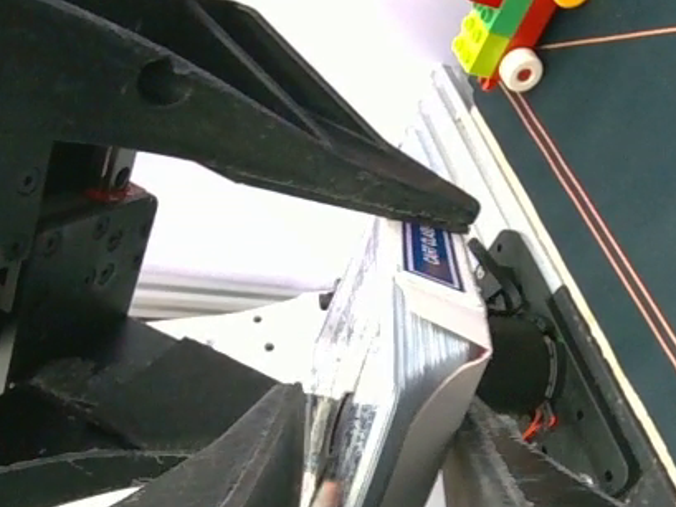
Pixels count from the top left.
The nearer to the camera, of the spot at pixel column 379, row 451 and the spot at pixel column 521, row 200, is the spot at pixel column 379, row 451.
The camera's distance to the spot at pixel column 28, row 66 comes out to 10.9 cm.
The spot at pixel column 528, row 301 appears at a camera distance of 47.0 cm.
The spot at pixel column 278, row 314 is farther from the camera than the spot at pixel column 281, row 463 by 28.5 cm.
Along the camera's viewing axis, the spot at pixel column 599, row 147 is 43.6 cm out.
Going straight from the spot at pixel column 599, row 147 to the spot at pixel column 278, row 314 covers 21.9 cm.
